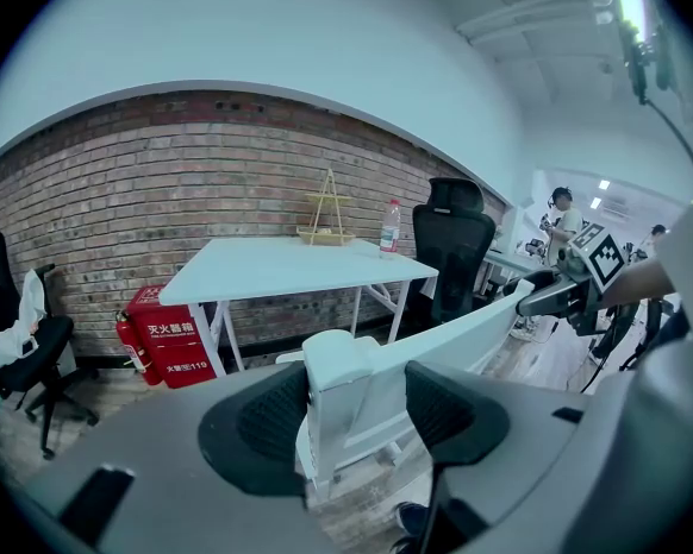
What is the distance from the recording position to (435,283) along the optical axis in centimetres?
97.9

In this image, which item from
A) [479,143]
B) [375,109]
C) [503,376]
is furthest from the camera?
[479,143]

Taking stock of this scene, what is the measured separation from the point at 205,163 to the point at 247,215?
1.022 feet

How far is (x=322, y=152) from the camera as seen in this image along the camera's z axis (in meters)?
0.817

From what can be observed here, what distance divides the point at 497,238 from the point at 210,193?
2.757 meters

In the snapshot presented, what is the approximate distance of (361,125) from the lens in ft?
2.732

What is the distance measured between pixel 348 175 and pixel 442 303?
915mm

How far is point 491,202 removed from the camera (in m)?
1.746

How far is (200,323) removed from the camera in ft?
1.340

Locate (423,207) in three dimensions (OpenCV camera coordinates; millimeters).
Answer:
(445, -407, 956)

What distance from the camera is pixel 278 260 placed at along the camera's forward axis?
53.1 cm

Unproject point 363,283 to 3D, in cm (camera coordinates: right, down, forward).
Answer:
(4.5, 1.7, 46.4)

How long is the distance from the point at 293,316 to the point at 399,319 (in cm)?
64.9

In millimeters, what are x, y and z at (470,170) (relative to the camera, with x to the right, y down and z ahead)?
(1041, -901, 1191)

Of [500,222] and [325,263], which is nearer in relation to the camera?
[325,263]

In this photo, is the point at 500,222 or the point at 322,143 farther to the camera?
the point at 500,222

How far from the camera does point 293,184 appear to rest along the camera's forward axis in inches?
32.32

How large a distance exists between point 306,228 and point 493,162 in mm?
1996

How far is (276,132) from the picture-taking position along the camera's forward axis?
687 millimetres

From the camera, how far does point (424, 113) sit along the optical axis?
0.830 metres

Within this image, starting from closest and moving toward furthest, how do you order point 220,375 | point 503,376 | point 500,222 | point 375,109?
point 220,375 → point 375,109 → point 503,376 → point 500,222

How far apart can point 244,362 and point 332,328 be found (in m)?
0.627

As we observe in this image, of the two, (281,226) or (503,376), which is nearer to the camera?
(281,226)
